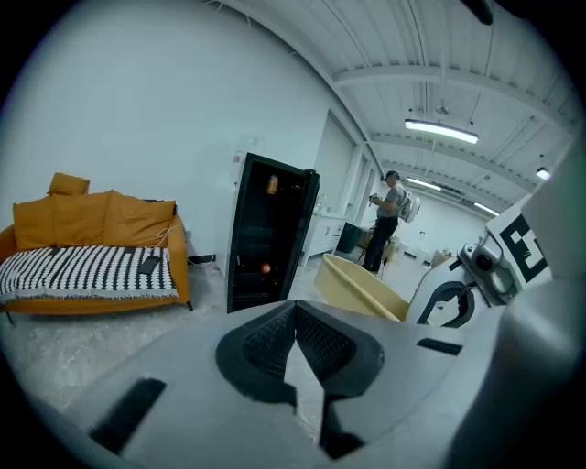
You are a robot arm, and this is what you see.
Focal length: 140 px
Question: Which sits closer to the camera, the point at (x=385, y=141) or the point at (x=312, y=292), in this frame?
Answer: the point at (x=312, y=292)

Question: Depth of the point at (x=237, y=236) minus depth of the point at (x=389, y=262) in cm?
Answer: -235 centimeters

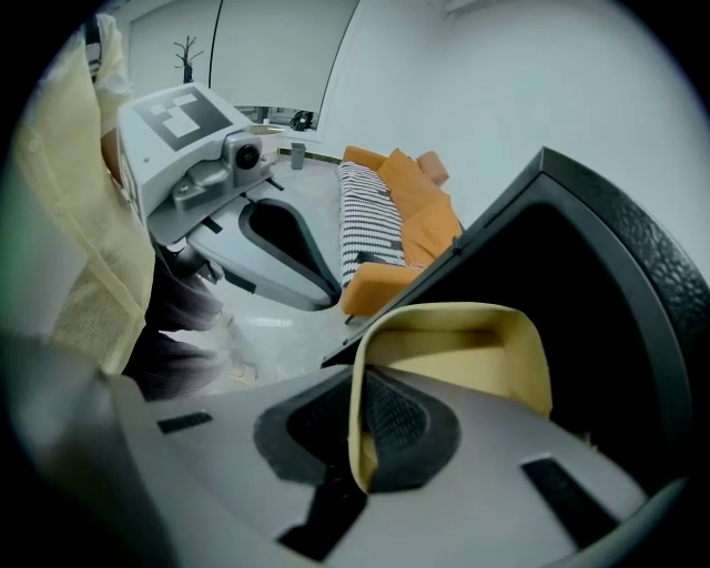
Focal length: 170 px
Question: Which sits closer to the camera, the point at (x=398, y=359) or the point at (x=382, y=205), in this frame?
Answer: the point at (x=398, y=359)

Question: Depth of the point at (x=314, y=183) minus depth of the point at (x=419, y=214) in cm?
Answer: 72 centimeters

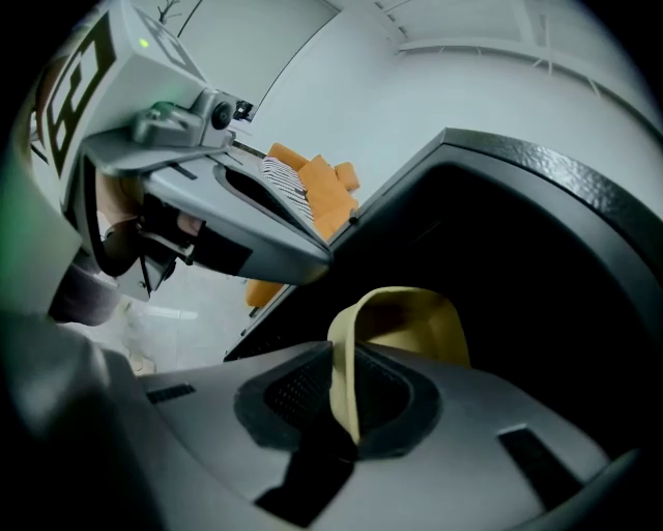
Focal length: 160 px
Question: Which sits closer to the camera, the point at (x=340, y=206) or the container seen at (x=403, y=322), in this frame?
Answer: the container seen at (x=403, y=322)

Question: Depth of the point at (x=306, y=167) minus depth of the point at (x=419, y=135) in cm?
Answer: 69 centimeters

